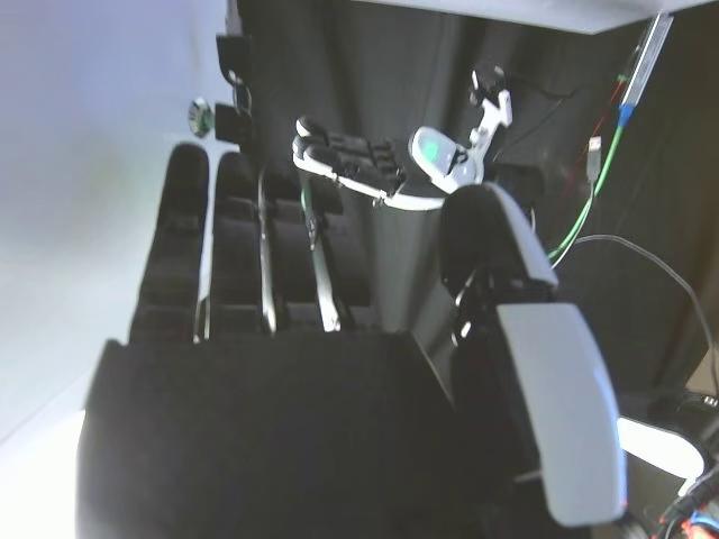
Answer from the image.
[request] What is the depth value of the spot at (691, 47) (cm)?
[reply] approximately 59.0 cm
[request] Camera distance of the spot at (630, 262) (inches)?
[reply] approximately 32.7 in
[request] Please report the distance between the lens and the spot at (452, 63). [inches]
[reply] approximately 22.3 in
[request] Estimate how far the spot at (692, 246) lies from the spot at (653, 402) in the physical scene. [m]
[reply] approximately 0.640 m
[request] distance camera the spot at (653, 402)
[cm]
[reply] approximately 40.5 cm
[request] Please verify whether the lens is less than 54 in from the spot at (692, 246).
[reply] yes
